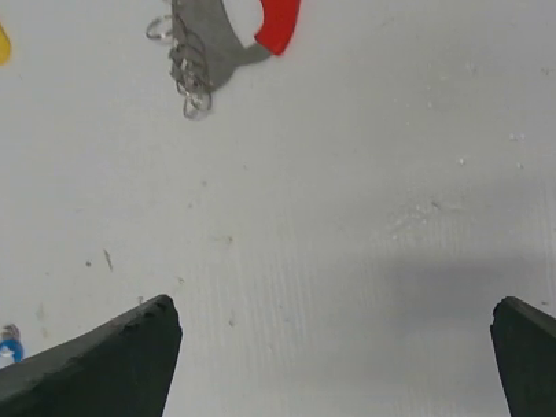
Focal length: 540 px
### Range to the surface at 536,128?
That's 26.3 cm.

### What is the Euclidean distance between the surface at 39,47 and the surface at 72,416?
Around 36.6 cm, point to point.

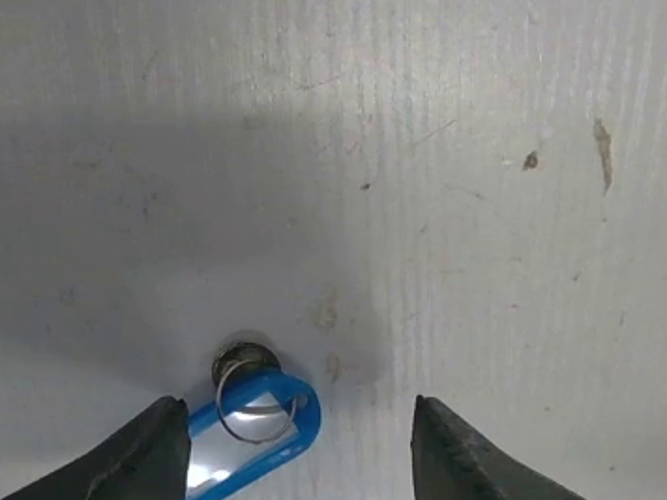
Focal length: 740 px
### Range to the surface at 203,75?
That's 13.8 cm.

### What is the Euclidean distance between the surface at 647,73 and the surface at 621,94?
Around 0.7 cm, point to point.

